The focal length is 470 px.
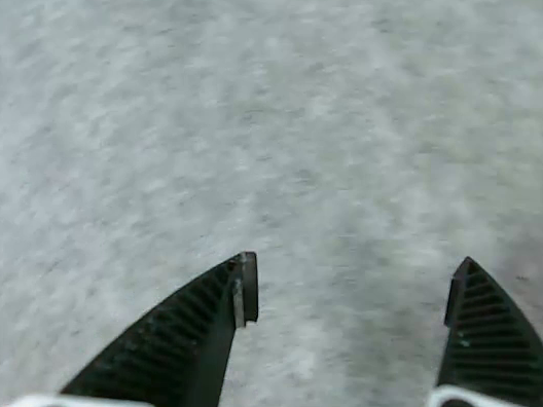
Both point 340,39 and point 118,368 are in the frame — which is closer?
point 118,368

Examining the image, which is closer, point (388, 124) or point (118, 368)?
point (118, 368)

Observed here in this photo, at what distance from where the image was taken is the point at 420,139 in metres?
0.177

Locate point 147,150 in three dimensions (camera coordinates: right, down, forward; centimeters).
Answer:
(-4.8, -2.1, 18.3)

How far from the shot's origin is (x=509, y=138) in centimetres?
17.5

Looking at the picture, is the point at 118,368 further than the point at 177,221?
No

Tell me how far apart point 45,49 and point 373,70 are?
128mm

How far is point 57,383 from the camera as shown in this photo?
189 millimetres

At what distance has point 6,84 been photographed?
184 mm

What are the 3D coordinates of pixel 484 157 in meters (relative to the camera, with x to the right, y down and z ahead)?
(0.080, -0.017, 0.176)

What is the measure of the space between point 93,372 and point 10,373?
129 millimetres

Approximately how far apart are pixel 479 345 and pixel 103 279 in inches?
5.58

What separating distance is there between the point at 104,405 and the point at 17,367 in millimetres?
139

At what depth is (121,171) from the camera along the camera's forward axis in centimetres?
18.3

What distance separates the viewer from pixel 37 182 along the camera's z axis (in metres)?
0.185

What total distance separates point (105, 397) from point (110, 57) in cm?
14.0

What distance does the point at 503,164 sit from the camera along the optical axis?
176 mm

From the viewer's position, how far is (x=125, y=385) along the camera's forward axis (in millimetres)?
84

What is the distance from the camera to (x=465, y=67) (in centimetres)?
17.5

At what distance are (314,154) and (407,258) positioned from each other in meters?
0.053

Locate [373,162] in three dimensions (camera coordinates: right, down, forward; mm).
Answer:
(39, -16, 178)
